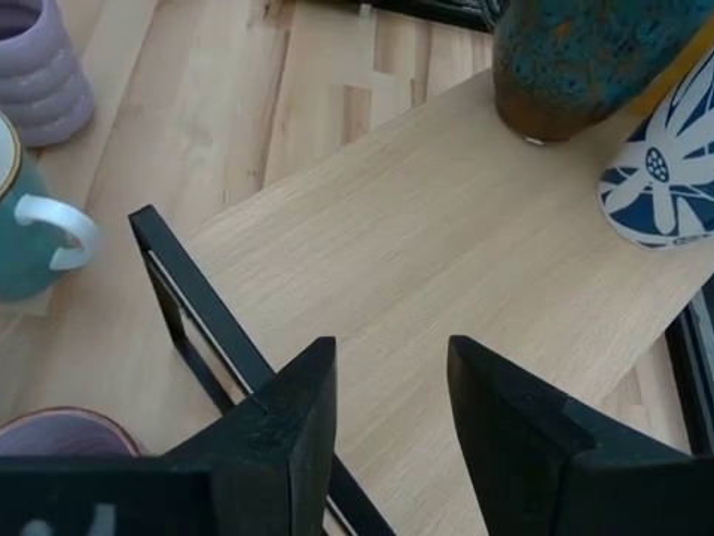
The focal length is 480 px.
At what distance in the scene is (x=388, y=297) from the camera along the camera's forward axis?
0.249 m

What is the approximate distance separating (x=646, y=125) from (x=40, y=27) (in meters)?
0.389

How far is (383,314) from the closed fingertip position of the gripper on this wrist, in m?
0.135

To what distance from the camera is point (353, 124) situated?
48.2cm

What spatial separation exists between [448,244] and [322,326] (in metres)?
0.088

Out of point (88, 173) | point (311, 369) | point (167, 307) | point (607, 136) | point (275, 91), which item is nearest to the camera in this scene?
point (311, 369)

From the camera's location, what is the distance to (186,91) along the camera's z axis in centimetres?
45.7

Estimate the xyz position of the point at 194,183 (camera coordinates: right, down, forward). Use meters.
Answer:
(-0.141, -0.073, 0.417)

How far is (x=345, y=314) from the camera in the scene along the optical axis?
0.785ft

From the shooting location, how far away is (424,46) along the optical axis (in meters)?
0.553

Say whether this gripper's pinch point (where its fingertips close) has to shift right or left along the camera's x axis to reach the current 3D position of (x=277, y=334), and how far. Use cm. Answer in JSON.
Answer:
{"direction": "left", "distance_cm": 4.7}

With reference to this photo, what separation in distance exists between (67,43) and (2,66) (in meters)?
0.055

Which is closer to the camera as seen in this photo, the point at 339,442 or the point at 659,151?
the point at 339,442

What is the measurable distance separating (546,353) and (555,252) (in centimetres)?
6.5

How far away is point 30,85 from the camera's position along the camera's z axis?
1.127 feet

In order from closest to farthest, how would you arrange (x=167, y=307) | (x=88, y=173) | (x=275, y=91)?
(x=167, y=307), (x=88, y=173), (x=275, y=91)

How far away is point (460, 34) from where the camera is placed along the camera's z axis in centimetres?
57.6

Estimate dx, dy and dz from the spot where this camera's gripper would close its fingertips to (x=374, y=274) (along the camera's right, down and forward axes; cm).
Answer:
(-0.1, -1.6, 14.4)

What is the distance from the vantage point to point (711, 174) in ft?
0.770

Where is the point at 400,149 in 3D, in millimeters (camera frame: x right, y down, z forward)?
(26, -71, 292)

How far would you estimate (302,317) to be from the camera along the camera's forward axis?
9.19 inches

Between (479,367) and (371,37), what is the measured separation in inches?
20.81

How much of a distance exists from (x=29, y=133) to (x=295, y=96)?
0.233 meters

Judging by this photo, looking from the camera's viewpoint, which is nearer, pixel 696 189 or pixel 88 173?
pixel 696 189

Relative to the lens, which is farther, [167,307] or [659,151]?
[167,307]

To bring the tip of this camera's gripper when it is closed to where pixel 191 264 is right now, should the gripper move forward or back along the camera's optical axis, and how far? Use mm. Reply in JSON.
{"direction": "forward", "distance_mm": 90}

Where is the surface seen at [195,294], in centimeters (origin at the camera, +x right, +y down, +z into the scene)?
(-6.5, 1.1, 19.4)
